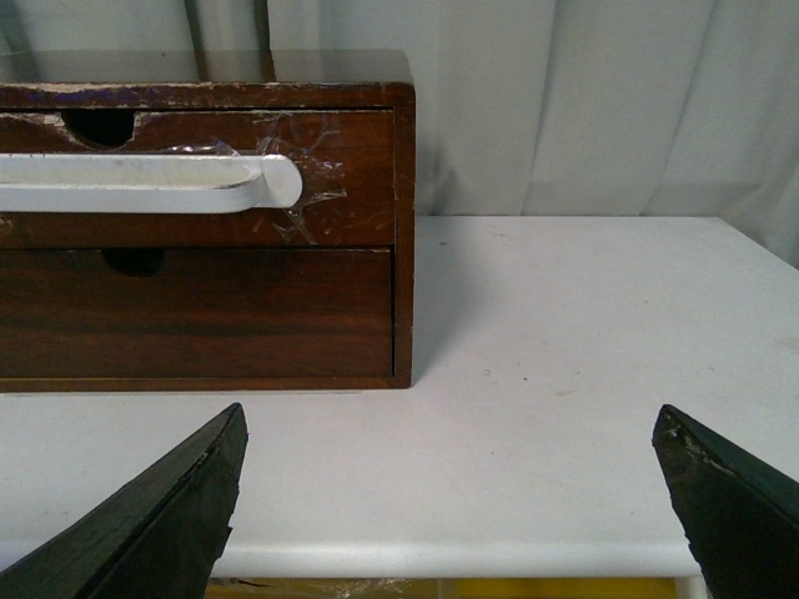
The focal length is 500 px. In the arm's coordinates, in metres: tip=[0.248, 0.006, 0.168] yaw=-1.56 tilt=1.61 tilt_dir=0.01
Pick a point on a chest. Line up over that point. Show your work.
Chest: at (402, 225)
Going straight down, the gripper lands: below the picture
Gap right in the picture ≈ -0.008 m
Gap up in the picture ≈ 0.212 m
Picture right, in the arm's axes = (cos(yaw), sin(yaw)) = (cos(-1.56), sin(-1.56)) = (0.011, -1.000)
Picture up, in the arm's axes = (-sin(yaw), cos(yaw)) = (1.000, 0.011)
Move = gap right · picture right + gap up · picture up = -0.008 · (0.011, -1.000) + 0.212 · (1.000, 0.011) = (0.212, 0.010) m
New position = tip + move = (0.248, 0.006) + (0.212, 0.010) = (0.460, 0.016) m
Distance to move = √(0.212² + 0.010²) = 0.212 m
Lined up to begin with (within 0.02 m)? 0.212 ≥ 0.02, so no
